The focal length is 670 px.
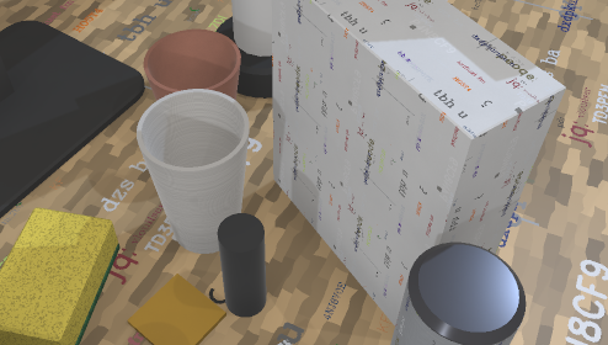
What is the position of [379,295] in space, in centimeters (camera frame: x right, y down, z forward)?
(4.9, 7.9, 44.6)

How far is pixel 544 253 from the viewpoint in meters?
0.488

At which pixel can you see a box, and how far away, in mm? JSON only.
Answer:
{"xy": [395, 115], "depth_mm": 334}

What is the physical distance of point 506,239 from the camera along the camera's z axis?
494mm

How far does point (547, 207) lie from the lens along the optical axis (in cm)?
51.4

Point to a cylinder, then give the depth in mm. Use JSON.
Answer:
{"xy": [243, 264], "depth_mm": 398}

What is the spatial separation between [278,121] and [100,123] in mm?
171

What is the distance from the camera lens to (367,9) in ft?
1.141

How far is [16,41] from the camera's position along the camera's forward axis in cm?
60.7

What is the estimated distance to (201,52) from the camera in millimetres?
525

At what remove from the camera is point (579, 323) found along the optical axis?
17.90 inches

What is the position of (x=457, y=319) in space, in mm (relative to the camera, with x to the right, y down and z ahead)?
(67, 64, 304)

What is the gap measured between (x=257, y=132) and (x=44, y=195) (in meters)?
0.176

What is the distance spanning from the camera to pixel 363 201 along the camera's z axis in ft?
1.332

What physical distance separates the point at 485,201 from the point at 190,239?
8.16 inches
